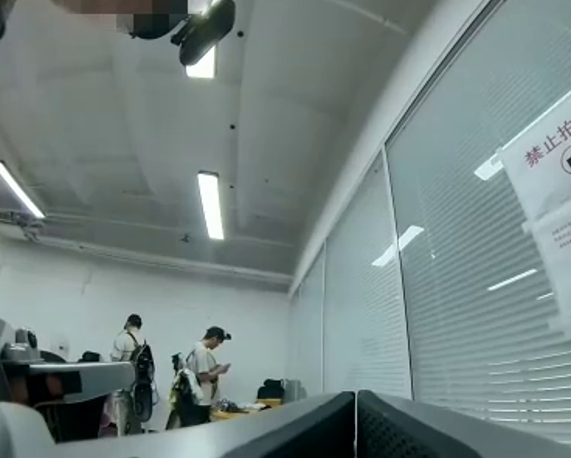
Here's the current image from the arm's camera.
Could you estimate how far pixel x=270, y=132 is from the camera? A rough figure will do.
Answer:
281 centimeters.
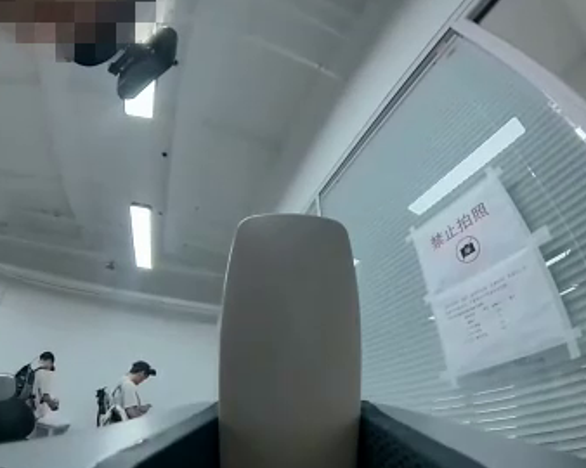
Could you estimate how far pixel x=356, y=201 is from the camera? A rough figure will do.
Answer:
122 centimeters.
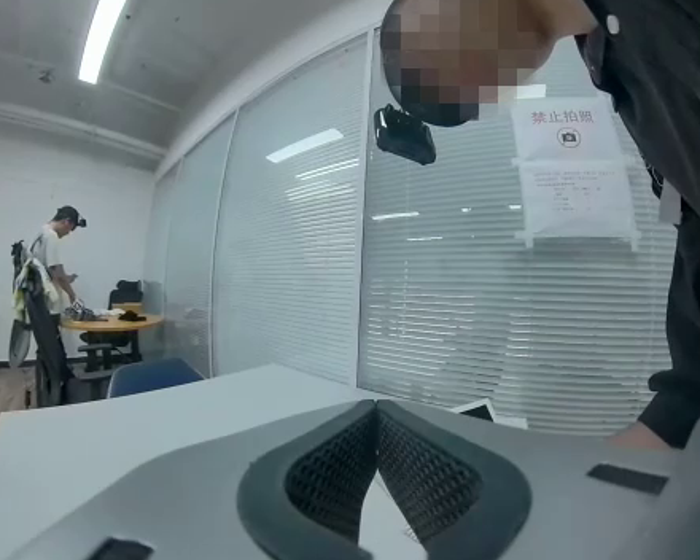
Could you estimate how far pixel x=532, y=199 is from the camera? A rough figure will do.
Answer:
53 centimeters.
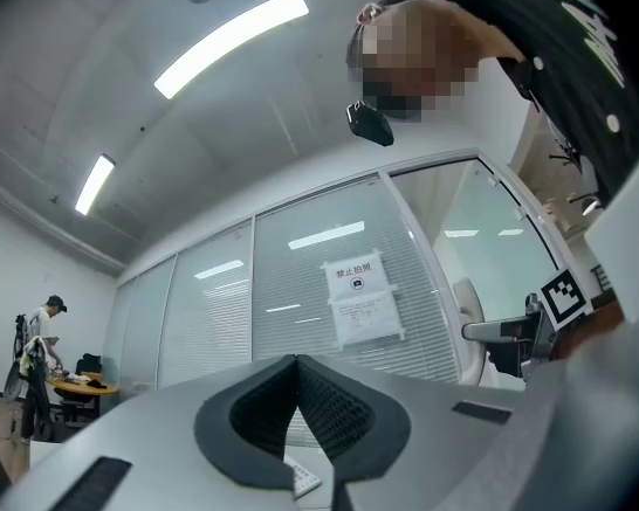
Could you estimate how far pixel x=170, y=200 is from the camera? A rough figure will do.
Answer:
233 centimeters.
